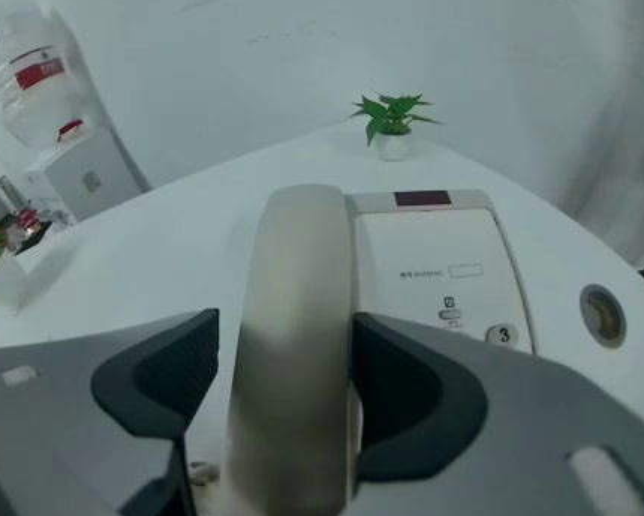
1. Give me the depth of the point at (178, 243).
Somewhere near 23.3 cm.
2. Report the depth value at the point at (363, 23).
Somewhere near 28.1 cm.
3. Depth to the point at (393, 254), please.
Estimated at 12.2 cm.
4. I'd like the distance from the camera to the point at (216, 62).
Estimated at 34.5 cm.
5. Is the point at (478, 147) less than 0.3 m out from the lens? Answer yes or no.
no
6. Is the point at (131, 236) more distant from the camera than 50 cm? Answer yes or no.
no
